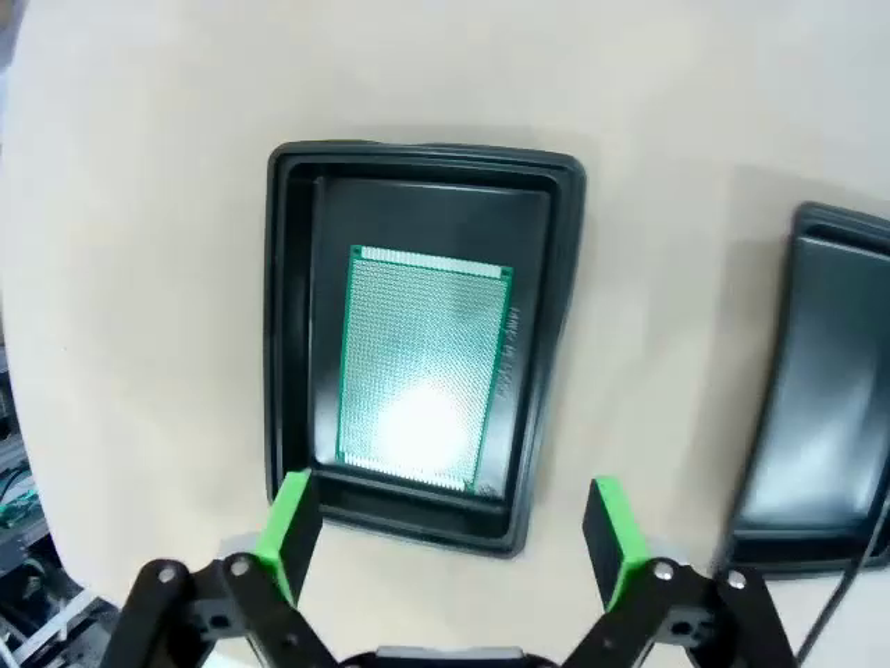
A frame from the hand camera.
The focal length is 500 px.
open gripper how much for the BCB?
About 3.2 inches.
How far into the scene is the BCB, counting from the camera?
About 9.8 inches.
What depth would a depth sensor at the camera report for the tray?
About 9.2 inches.
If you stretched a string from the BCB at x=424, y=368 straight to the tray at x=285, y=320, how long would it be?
About 2.9 inches.
